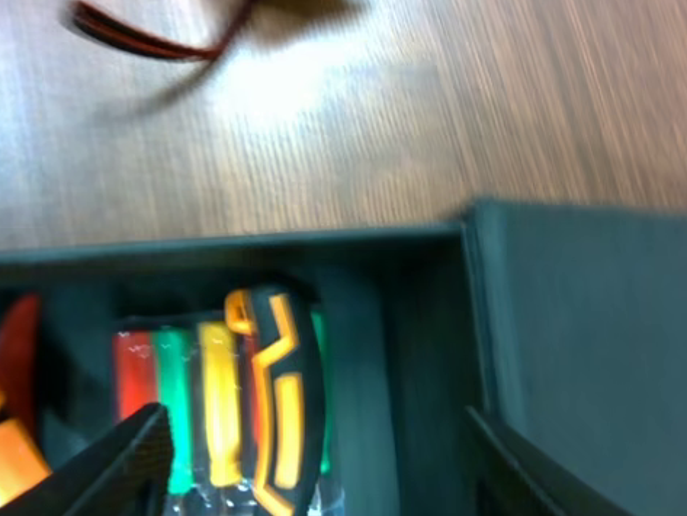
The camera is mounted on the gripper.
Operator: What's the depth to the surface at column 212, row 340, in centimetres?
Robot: 15.0 centimetres
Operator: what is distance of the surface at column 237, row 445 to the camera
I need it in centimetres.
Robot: 14.8 centimetres
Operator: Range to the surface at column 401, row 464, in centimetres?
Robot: 16.3 centimetres
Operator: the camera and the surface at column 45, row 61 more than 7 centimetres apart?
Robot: yes
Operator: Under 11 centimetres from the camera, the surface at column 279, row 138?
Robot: no
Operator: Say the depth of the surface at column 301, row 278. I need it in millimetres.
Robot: 167 millimetres
